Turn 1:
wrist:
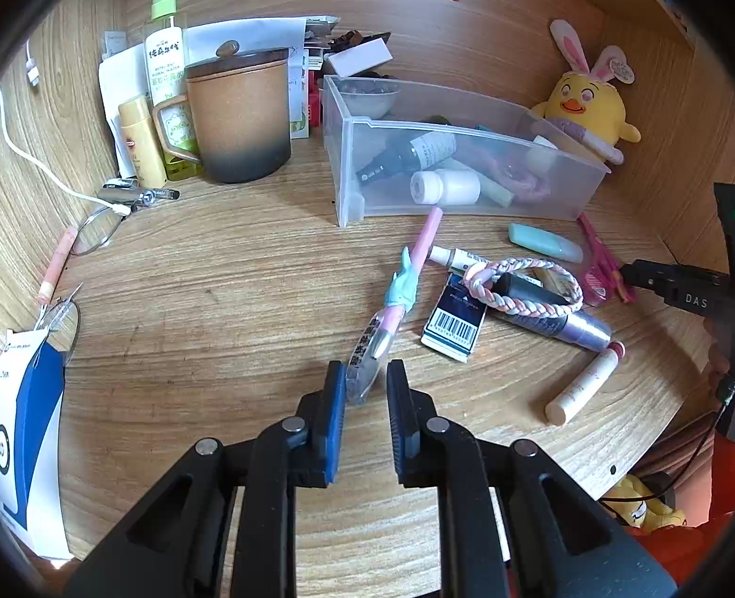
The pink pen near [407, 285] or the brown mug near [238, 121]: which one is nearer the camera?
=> the pink pen
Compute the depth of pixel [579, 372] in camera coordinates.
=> 0.138 m
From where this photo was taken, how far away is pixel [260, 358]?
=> 0.132 m
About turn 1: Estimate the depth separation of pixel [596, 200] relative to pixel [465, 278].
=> 0.143 m
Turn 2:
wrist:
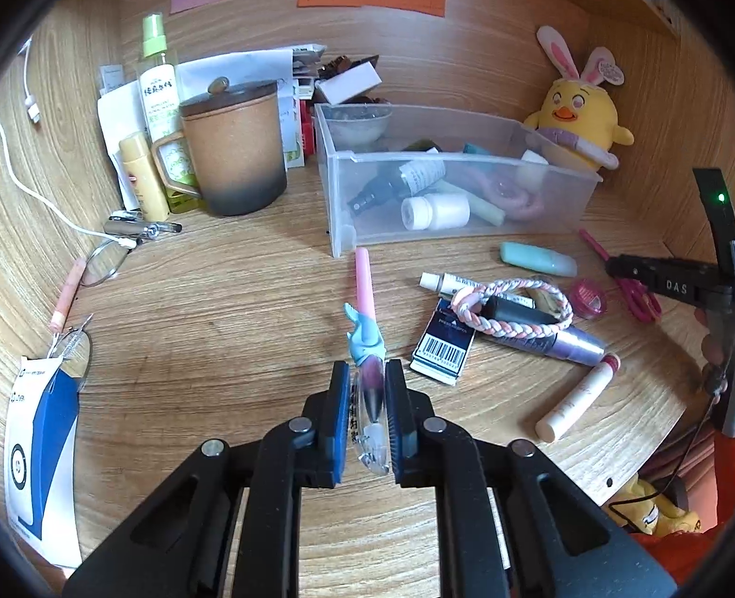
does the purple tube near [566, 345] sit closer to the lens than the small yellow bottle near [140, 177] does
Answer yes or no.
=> yes
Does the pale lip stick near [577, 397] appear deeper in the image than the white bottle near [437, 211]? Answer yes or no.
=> no
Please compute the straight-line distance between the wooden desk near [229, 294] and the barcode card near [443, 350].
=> 0.141 m
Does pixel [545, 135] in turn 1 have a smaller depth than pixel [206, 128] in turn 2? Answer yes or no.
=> no
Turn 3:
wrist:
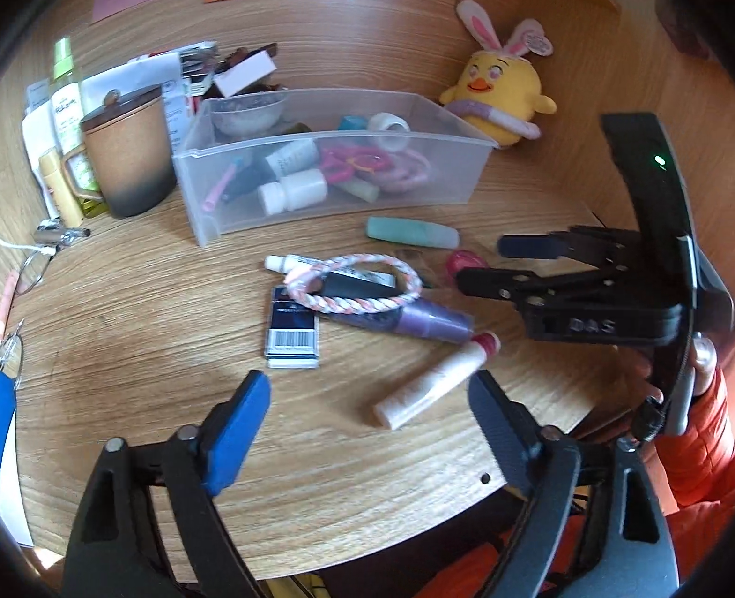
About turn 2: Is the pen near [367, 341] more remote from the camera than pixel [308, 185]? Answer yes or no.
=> no
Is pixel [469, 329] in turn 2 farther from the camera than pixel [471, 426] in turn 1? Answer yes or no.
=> yes
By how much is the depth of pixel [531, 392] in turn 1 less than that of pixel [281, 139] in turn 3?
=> 0.023 m
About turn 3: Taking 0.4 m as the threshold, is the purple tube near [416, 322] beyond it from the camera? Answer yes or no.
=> no
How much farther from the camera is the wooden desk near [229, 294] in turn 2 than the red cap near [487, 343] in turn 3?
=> 0.028 m
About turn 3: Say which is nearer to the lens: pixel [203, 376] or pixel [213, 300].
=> pixel [203, 376]
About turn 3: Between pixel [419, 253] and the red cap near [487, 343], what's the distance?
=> 0.090 m
